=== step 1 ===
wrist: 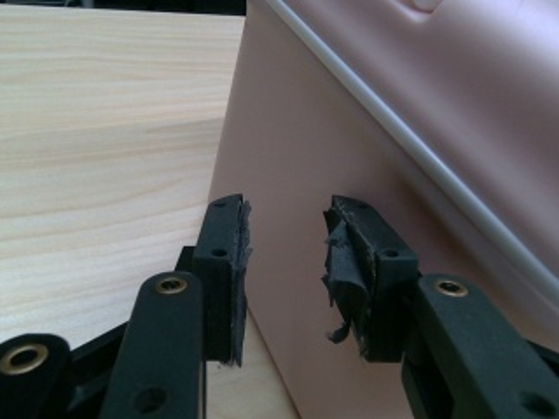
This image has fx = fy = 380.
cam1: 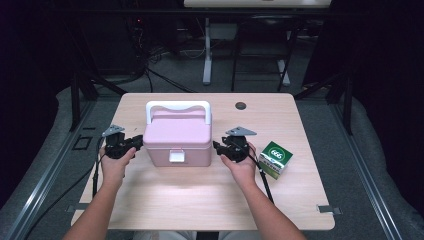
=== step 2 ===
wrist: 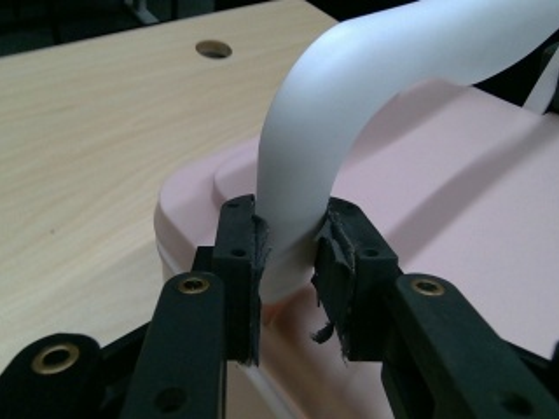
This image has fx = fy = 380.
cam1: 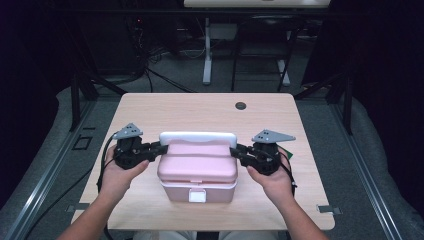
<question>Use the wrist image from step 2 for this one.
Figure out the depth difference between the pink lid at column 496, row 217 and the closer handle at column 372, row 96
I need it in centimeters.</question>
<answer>about 7.9 cm</answer>
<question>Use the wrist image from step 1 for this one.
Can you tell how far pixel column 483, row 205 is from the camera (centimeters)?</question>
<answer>about 7.9 cm</answer>
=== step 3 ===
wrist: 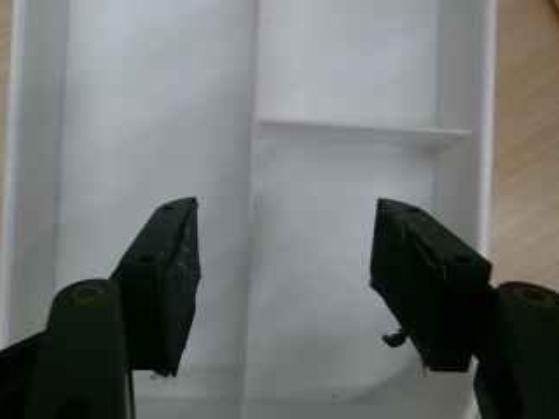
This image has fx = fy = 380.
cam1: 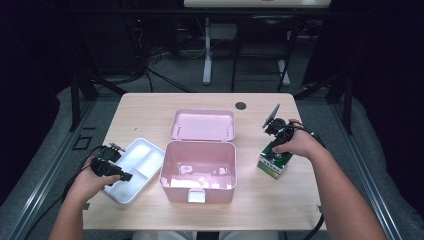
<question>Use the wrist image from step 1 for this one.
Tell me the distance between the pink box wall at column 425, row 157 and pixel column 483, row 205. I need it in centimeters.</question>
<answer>about 1.5 cm</answer>
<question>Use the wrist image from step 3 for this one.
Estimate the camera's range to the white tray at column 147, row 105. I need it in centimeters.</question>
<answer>about 14.4 cm</answer>
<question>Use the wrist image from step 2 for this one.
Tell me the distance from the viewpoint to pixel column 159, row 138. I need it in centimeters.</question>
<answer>about 37.7 cm</answer>
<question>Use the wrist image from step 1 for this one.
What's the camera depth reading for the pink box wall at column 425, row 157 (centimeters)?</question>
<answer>about 8.5 cm</answer>
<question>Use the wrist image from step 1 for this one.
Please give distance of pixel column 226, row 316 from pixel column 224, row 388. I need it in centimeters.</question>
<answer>about 10.1 cm</answer>
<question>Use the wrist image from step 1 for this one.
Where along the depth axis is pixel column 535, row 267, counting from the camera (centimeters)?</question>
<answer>about 7.4 cm</answer>
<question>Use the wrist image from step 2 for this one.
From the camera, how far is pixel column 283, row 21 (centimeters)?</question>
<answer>about 59.9 cm</answer>
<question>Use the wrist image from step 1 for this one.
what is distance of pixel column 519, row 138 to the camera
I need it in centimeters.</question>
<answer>about 7.5 cm</answer>
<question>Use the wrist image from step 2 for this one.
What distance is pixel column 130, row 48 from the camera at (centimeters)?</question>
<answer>about 46.5 cm</answer>
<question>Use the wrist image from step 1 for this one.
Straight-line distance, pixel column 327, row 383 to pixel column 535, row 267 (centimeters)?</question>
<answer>about 8.3 cm</answer>
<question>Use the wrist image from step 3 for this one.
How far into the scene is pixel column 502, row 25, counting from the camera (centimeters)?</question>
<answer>about 16.0 cm</answer>
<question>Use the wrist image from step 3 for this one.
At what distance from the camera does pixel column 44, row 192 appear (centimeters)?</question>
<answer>about 13.3 cm</answer>
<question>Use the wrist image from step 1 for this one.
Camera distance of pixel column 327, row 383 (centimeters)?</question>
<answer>about 13.2 cm</answer>
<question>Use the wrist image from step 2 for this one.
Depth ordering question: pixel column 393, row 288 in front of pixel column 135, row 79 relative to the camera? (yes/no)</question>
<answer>yes</answer>
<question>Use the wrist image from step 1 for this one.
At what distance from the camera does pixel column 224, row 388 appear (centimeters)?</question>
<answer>about 16.0 cm</answer>
